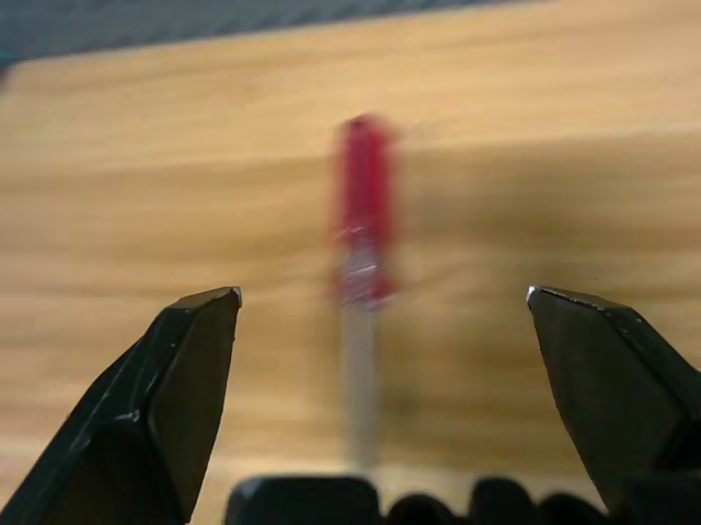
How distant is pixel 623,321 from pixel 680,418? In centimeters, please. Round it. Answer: About 2 centimeters, straight-line.
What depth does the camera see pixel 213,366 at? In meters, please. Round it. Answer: Roughly 0.08 meters from the viewpoint.
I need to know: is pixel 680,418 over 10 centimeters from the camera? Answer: No.
